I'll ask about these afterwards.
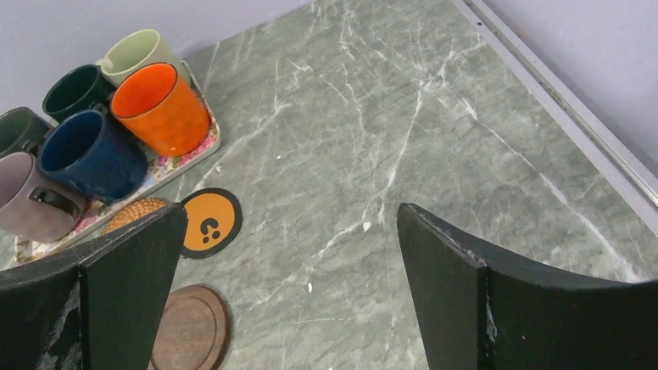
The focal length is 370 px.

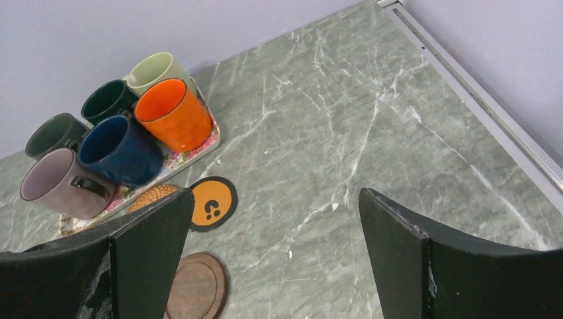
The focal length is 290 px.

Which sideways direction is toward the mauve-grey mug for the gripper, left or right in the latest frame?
left

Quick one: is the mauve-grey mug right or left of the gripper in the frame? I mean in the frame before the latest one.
left

